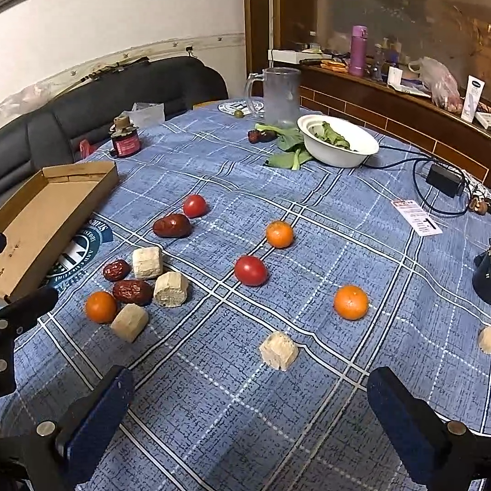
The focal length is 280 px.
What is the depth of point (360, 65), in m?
0.778
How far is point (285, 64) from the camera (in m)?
1.024
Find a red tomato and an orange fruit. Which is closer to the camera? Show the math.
Red tomato: at (250, 270), depth: about 27.8 cm
Orange fruit: at (350, 301), depth: about 25.1 cm
Compare the depths: 25.1 < 27.8
Closer to the camera: orange fruit
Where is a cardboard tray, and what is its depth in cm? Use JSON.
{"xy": [39, 220], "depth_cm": 37.6}
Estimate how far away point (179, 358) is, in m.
0.241
